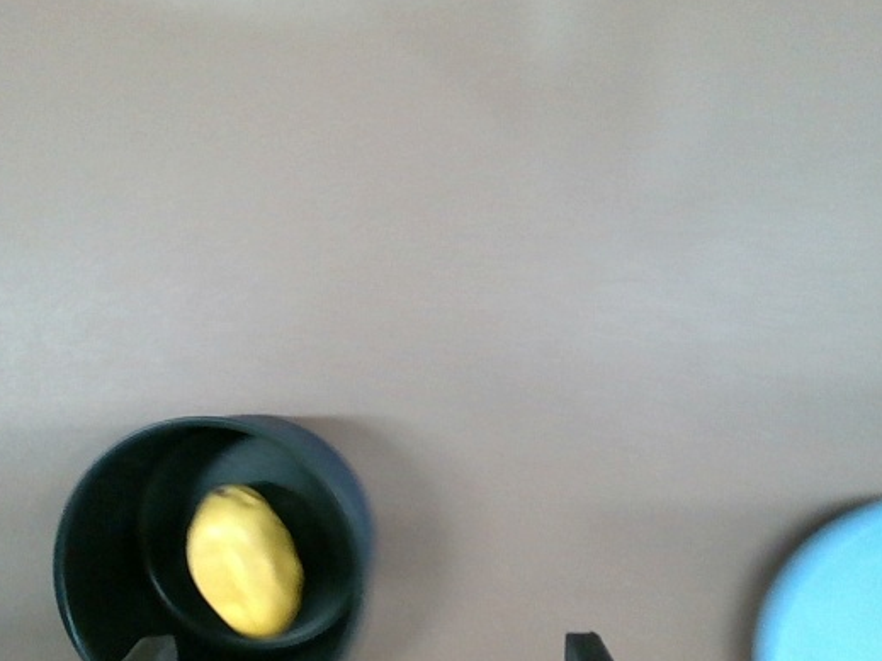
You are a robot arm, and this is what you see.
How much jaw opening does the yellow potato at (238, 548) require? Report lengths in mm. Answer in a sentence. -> To fit around the yellow potato at (238, 548), the fingers should spread 60 mm.
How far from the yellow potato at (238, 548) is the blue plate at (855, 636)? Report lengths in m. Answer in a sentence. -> A string stretched from the blue plate at (855, 636) to the yellow potato at (238, 548) would measure 0.383 m.
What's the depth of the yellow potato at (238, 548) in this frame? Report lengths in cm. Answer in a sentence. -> The yellow potato at (238, 548) is at a depth of 37.9 cm.
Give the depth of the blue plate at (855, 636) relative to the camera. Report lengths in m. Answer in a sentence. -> The blue plate at (855, 636) lies at roughly 0.407 m from the camera.
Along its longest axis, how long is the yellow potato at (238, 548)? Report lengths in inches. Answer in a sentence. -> The estimate for the length of the yellow potato at (238, 548) is 3.7 in.
